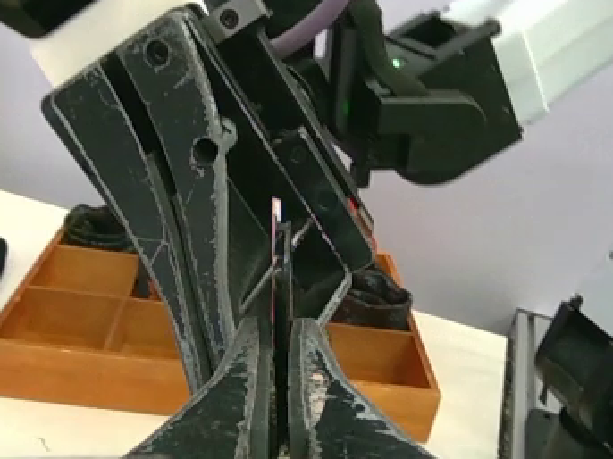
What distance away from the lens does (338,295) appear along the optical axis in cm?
22.2

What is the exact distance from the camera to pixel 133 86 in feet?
0.68

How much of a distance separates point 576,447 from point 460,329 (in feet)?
0.89

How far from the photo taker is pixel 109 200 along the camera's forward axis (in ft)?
0.68

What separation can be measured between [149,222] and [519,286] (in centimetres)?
66.2

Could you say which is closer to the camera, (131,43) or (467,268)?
(131,43)

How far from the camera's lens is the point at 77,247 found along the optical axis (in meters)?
0.66

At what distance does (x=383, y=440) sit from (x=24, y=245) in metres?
0.73

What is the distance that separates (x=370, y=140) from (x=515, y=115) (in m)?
0.07

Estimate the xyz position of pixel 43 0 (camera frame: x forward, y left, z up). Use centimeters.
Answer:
(21.3, 8.1, 7.0)

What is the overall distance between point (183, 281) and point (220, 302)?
14 mm

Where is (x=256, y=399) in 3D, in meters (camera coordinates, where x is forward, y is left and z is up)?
(0.101, 0.007, -0.025)

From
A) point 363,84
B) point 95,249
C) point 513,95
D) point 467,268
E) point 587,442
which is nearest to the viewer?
point 363,84

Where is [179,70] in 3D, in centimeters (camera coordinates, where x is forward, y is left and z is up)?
(19.6, 3.6, 4.5)

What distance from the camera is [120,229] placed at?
666 mm

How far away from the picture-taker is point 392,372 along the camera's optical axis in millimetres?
609

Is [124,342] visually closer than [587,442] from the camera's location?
No

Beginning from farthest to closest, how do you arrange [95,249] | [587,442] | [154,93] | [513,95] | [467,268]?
[467,268]
[95,249]
[587,442]
[513,95]
[154,93]

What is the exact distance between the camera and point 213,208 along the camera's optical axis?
189 mm

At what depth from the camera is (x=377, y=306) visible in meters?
0.61

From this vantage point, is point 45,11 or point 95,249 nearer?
point 45,11

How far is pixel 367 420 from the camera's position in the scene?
9.0 cm

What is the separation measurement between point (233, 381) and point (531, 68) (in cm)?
26.2
